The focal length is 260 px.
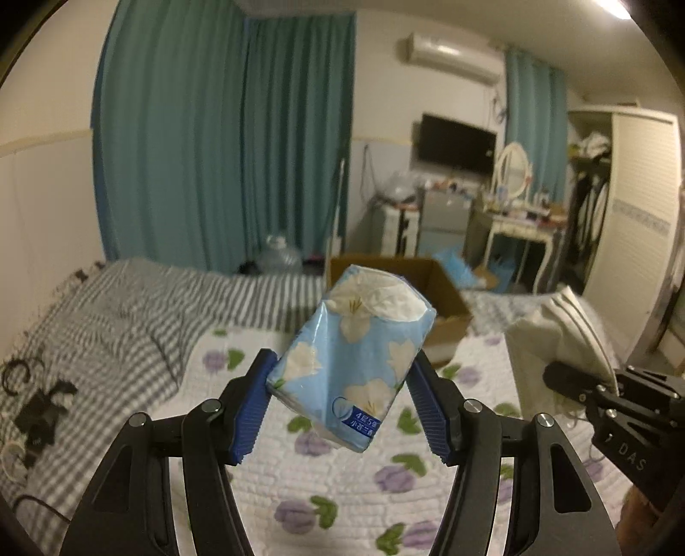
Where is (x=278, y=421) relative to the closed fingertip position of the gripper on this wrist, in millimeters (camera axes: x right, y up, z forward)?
(-83, -146, 189)

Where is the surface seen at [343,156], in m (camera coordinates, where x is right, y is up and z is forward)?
(0.026, 1.082, 1.985)

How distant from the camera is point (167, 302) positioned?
1.681 feet

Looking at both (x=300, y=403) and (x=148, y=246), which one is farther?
(x=148, y=246)

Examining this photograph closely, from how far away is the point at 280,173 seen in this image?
80.16 inches

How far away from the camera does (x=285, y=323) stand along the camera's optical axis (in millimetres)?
498

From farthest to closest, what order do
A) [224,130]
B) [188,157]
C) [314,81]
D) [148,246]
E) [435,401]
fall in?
[314,81] > [224,130] > [188,157] > [148,246] > [435,401]

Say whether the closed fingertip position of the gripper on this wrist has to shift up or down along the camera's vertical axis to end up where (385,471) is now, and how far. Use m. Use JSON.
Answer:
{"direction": "down", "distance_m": 0.187}

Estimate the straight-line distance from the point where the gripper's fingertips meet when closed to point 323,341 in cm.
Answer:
3.4

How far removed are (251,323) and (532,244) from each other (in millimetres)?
2590

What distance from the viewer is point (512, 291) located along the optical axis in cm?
206.5

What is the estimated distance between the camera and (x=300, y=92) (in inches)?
67.77

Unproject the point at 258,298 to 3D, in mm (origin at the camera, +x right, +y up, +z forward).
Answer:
(-179, -23, 562)

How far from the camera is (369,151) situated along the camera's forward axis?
1919 mm

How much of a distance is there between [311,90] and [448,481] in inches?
93.93

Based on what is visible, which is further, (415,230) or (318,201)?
(318,201)

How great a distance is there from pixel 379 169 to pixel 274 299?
1.79 meters

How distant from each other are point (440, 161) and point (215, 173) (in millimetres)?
1716

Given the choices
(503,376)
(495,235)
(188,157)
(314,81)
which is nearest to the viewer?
(503,376)

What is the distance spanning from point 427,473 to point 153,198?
1.34 metres

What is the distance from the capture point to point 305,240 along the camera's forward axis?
2.29 m

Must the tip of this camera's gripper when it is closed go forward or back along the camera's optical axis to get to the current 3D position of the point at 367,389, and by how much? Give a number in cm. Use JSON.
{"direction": "back", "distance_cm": 4.0}

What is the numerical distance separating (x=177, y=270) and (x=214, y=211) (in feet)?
3.65

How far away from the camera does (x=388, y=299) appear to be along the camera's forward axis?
4.16 inches

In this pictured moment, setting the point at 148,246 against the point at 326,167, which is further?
the point at 326,167

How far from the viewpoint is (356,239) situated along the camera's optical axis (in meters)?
2.25

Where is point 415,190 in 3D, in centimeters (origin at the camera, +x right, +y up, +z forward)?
(54.6, 70.4, 177.5)
